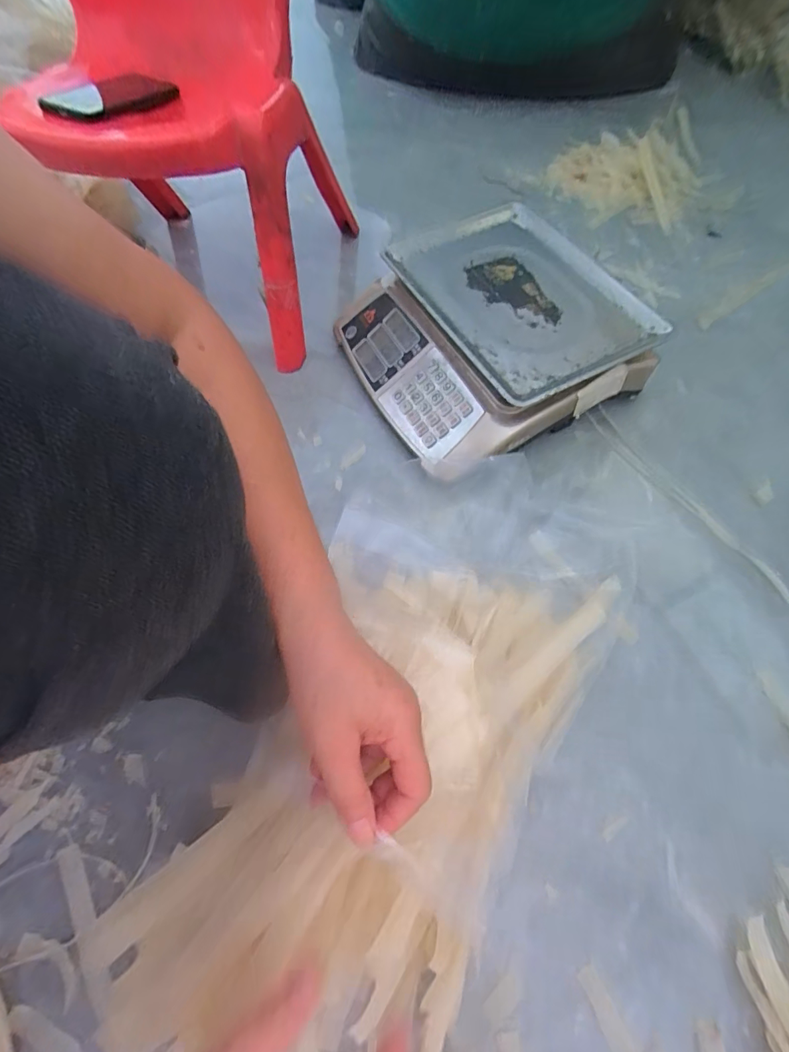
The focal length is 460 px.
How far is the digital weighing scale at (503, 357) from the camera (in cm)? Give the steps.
Edge pixels: (371, 400), (620, 283)
Real size ≈ 38.8 cm
Apparent size = sqrt((620 - 371)^2 + (400 - 283)^2) = 275 px
Distance from the camera = focal length * real size / apparent size = 460 * 38.8 / 275 = 64.9 cm
